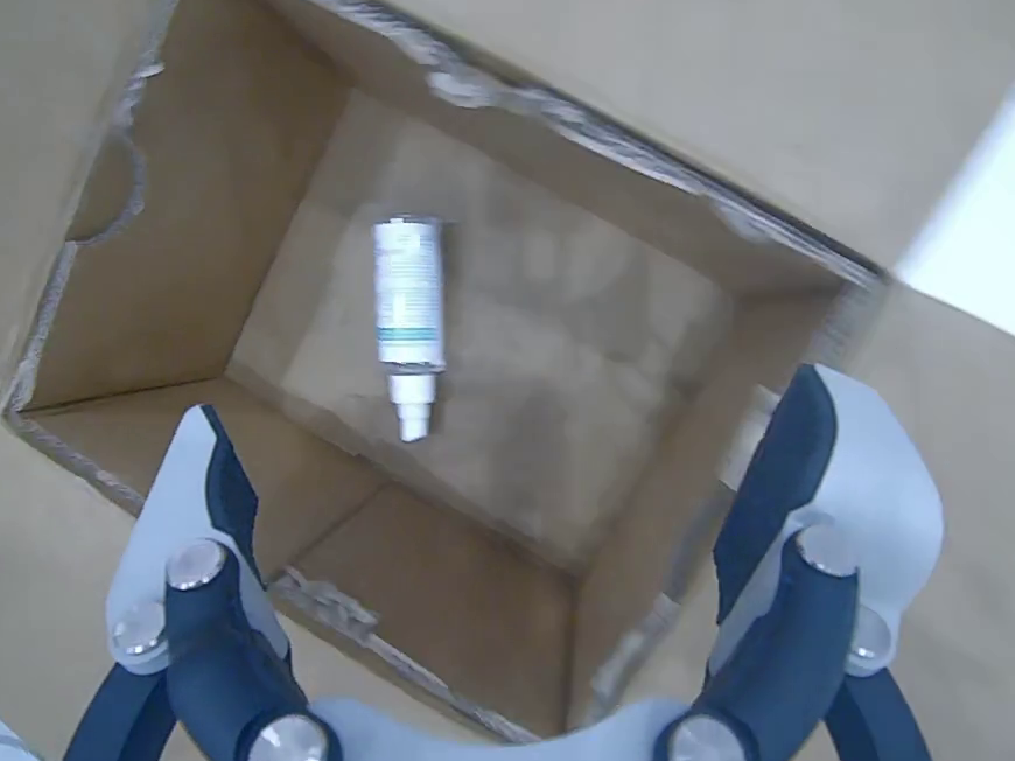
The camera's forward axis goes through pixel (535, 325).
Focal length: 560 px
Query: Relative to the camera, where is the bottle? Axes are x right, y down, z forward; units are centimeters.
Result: (-8.2, -2.3, 33.3)
